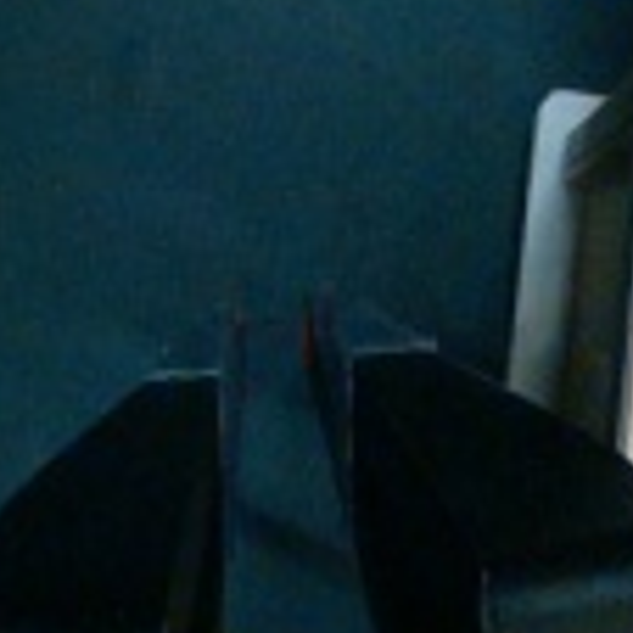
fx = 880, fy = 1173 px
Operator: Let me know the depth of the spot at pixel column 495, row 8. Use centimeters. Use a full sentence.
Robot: Looking through the camera, the spot at pixel column 495, row 8 is about 23.6 cm away.
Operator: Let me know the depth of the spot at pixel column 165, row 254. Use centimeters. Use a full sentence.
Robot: Looking through the camera, the spot at pixel column 165, row 254 is about 24.0 cm away.
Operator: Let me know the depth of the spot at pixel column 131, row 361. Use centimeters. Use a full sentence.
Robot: Looking through the camera, the spot at pixel column 131, row 361 is about 24.1 cm away.
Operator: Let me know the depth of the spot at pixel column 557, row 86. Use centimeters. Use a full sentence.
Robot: Looking through the camera, the spot at pixel column 557, row 86 is about 23.6 cm away.
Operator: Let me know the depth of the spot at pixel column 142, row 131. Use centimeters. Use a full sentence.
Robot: Looking through the camera, the spot at pixel column 142, row 131 is about 24.0 cm away.
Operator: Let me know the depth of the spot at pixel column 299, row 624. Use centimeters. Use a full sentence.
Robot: Looking through the camera, the spot at pixel column 299, row 624 is about 24.2 cm away.
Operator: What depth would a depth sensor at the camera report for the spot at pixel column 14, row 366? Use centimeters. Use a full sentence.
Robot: The camera depth at the spot at pixel column 14, row 366 is 24.2 cm.
